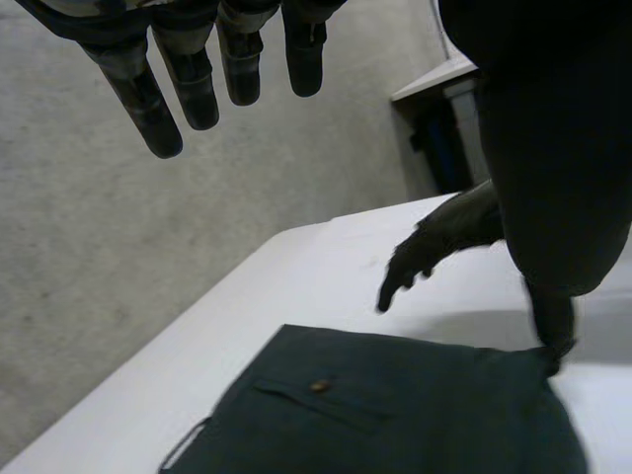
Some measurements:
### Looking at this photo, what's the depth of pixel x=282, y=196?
~1056 mm

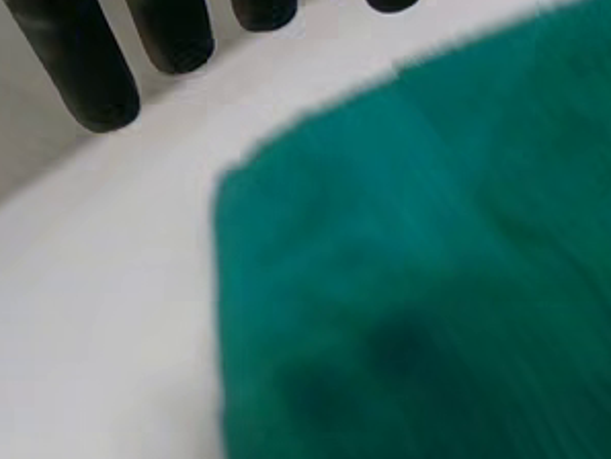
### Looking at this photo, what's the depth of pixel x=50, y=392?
~307 mm

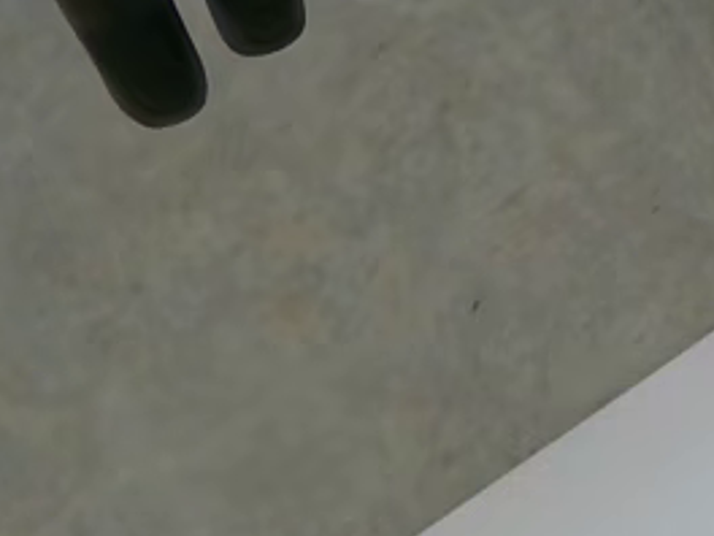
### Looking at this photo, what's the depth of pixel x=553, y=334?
~662 mm

